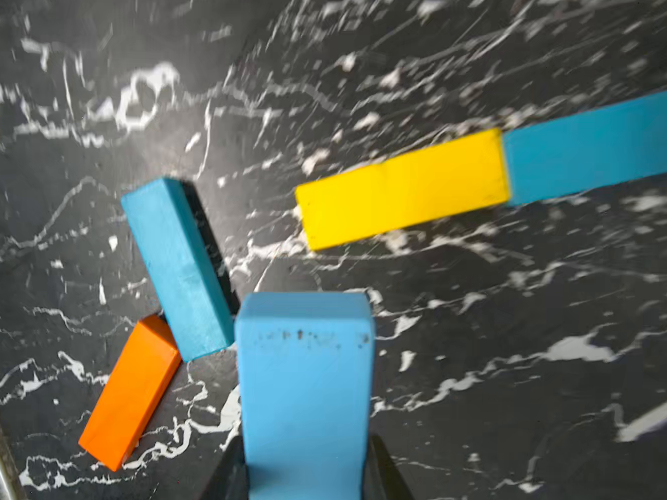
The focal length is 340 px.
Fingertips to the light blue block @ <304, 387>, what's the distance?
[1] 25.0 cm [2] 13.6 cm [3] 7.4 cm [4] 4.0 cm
4
